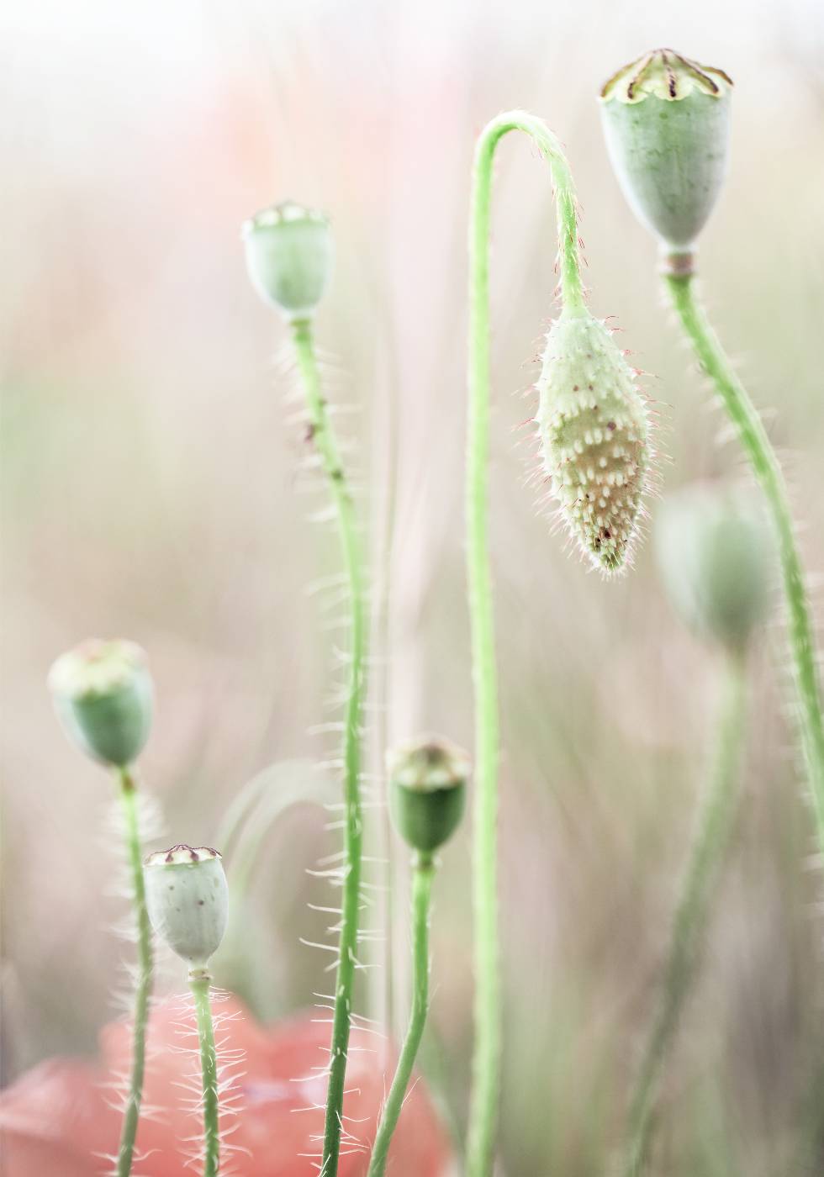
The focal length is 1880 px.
(1) Need depth of the green seed pod at 592,437 from the camera. Answer in centimeters.
Solution: 17.4
(2) Camera distance of the point at 700,609? Answer in centimeters.
Solution: 22.0
(3) At what distance from the camera does the point at 623,399 appear? Answer in centimeters.
Solution: 17.5
(4) How far away does the point at 662,188 sit from the point where this was shot? Answer in centimeters.
Solution: 17.3
